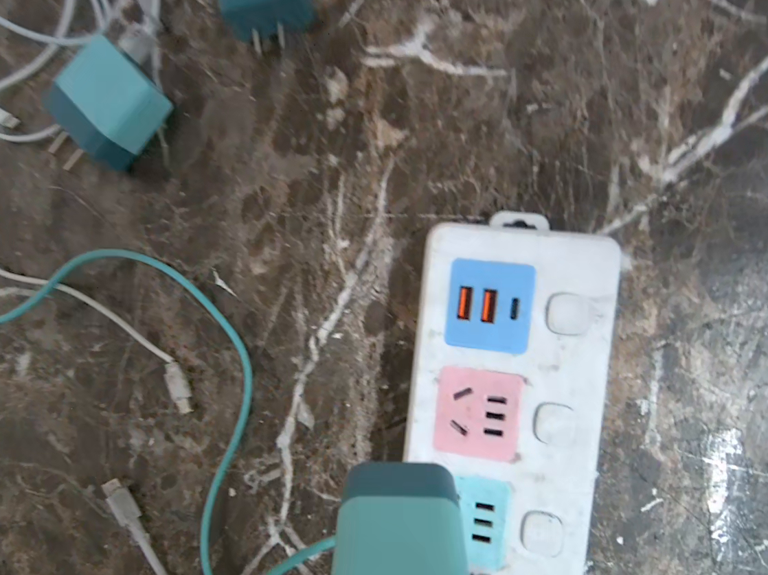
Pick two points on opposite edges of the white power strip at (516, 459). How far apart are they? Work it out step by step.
Real size ≈ 7.8 cm
Edge pixels: (403, 447), (597, 469)
Size in pixels = √((597 - 403)² + (469 - 447)²) = 195 px
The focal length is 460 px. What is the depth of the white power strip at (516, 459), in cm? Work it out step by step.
Distance from the camera = focal length × real size / size in pixels = 460 × 7.8 / 195 = 18.4 cm
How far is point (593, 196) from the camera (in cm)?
21.2
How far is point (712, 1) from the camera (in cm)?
20.3
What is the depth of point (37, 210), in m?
0.258
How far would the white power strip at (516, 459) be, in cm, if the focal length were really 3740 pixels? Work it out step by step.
Distance from the camera = focal length × real size / size in pixels = 3740 × 7.8 / 195 = 149.6 cm
